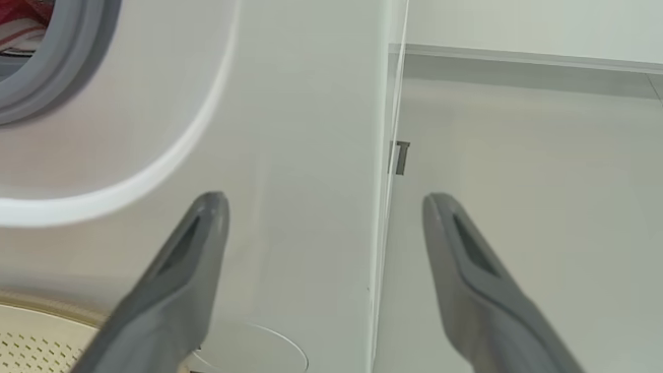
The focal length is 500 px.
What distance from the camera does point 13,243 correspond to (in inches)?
13.81

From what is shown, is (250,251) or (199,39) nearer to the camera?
(199,39)

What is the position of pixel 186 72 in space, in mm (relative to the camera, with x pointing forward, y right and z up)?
(251, -75, 59)

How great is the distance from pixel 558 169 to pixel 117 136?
23.88 inches

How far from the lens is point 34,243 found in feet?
1.138

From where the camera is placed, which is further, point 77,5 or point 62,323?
point 62,323

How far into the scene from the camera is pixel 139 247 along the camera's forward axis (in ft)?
1.088

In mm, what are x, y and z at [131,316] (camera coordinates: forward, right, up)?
(70, -28, -18)

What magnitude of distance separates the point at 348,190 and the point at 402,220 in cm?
37.1

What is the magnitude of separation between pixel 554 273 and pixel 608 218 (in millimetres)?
129

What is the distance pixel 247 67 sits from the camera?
0.226 metres

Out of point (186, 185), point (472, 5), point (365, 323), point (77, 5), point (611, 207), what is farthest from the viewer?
point (472, 5)

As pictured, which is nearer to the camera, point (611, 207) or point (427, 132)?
point (611, 207)

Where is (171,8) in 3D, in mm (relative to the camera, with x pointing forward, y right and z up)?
(229, -76, 85)

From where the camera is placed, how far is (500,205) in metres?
0.654

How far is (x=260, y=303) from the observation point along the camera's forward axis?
35.7cm

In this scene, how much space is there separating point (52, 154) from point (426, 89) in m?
0.660

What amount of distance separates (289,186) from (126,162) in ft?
0.351

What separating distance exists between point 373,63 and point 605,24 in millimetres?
690

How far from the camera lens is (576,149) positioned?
2.423 feet

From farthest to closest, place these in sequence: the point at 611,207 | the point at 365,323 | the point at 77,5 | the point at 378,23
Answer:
the point at 611,207 → the point at 365,323 → the point at 77,5 → the point at 378,23

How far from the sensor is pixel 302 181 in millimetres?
272

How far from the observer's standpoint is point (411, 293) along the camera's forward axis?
55.3 cm
